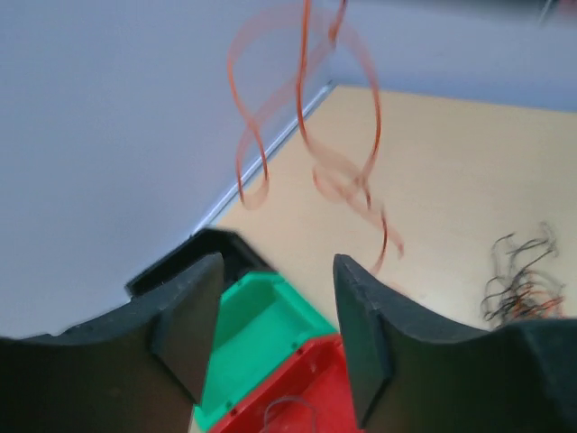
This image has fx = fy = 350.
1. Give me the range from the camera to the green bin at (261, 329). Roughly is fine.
It's roughly 48 cm from the lens.
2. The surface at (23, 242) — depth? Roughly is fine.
Estimated at 42 cm.
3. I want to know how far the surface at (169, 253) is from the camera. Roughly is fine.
Around 51 cm.
